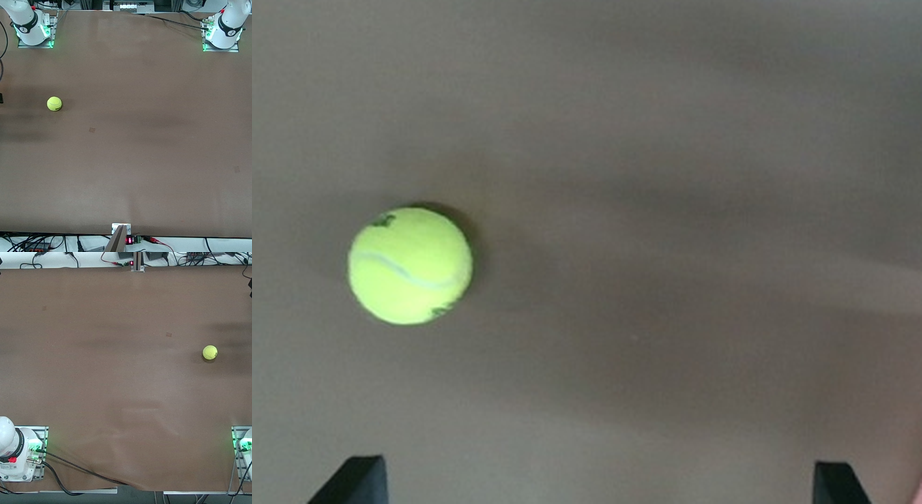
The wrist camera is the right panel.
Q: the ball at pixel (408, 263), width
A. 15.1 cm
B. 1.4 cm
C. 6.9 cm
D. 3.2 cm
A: C
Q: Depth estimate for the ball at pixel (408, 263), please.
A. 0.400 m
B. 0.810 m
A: A
